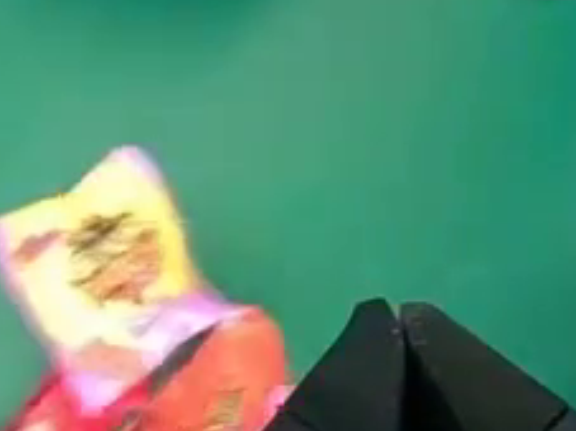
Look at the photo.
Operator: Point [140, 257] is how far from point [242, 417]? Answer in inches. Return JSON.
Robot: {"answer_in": 2.8}
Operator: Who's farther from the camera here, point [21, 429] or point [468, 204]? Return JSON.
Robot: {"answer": "point [468, 204]"}
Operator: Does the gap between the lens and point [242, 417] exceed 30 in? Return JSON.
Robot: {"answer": false}
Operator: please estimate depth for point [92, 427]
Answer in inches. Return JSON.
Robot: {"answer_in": 12.0}
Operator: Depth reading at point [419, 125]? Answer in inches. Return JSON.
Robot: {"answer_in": 14.0}
